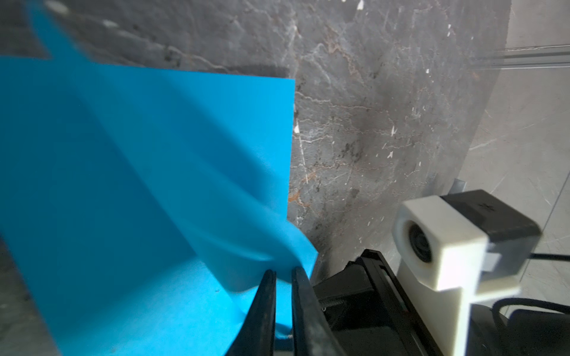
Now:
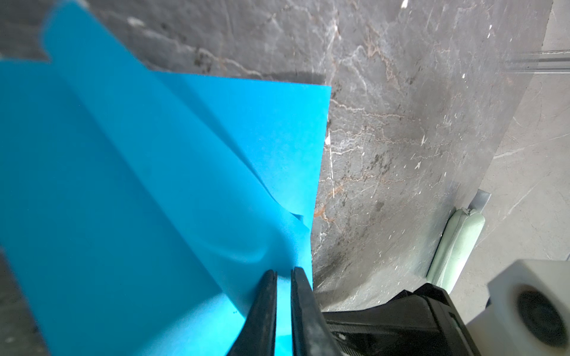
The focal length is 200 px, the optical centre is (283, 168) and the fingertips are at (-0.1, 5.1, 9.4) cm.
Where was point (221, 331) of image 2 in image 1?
[204, 308]
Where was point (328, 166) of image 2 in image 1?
[299, 153]
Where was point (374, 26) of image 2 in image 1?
[333, 26]
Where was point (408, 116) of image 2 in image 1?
[375, 108]
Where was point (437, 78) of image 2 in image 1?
[401, 73]
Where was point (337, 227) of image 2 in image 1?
[313, 211]
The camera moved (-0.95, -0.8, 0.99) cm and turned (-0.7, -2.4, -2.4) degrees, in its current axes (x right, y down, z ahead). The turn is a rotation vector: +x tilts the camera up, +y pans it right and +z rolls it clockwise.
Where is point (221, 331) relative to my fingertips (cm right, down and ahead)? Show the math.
In image 1: (204, 308)
Lens distortion: small
With the camera's turn undone = (204, 308) rotated by (0.7, 2.4, 2.4) degrees = (209, 299)
Disparity in y = 299 - 331 = -32 px
Pixels from centre = 299 - 168 = 131 px
Depth = (focal length * move down - pixels from centre * move ahead) / disparity = (200 * (-0.8) - 131 * 0.99) / (-32) = (-160 - 129.69) / (-32) = -289.69 / (-32) = 9.1 cm
Right of the camera ≈ -2.8 cm
Down from the camera ≈ 7.0 cm
Offset = (right, down, depth) - fingertips = (-2.8, 7.0, 9.1) - (-0.1, 5.1, 9.4) = (-2.7, 1.9, -0.3) cm
Is that point where the fingertips would close? maybe
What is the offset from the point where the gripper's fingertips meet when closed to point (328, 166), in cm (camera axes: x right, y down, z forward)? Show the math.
In image 1: (299, 153)
Lens distortion: small
With the camera's turn undone = (299, 153) rotated by (0.7, 2.4, 2.4) degrees = (308, 151)
Disparity in x = 308 - 328 = -20 px
Pixels from centre = 308 - 283 = 25 px
Depth = (focal length * move right - pixels from centre * move ahead) / disparity = (200 * (-0.95) - 25 * 0.99) / (-20) = (-190 - 24.75) / (-20) = -214.75 / (-20) = 10.7 cm
Right of the camera = (x - centre x) * depth / focal length = (328 - 283) * 10.7 / 200 = 2.4 cm
Down from the camera = (y - centre y) * depth / focal length = (166 - 168) * 10.7 / 200 = -0.1 cm
Offset = (right, down, depth) - fingertips = (2.4, -0.1, 10.7) - (-0.1, 5.1, 9.4) = (2.5, -5.2, 1.3) cm
Is that point where the fingertips would close? no
